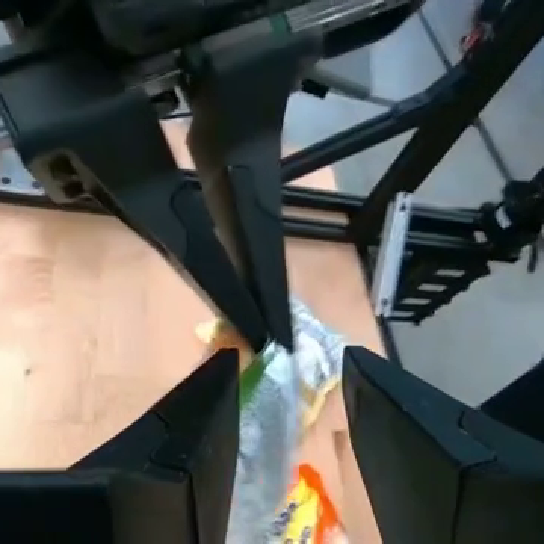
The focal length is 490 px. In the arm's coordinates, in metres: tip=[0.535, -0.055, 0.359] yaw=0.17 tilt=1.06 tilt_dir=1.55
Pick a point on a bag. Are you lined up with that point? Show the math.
Bag: pixel (275, 431)
Going straight down, the gripper lands at: (257, 400)
Gap right in the picture ≈ 0.006 m
Gap up in the picture ≈ -0.005 m
Picture right, in the arm's axes = (cos(yaw), sin(yaw)) = (cos(0.17), sin(0.17)) = (0.986, 0.169)
Picture up, in the arm's axes = (-sin(yaw), cos(yaw)) = (-0.169, 0.986)
Move = gap right × picture right + gap up × picture up = 0.006 × (0.986, 0.169) + (-0.005) × (-0.169, 0.986) = (0.007, -0.004) m
Goal = tip + move = (0.535, -0.055) + (0.007, -0.004) = (0.542, -0.059) m
Distance to move = √(0.007² + (-0.004)²) = 0.008 m
Lined up (within 0.02 m)? 0.008 < 0.02, so yes
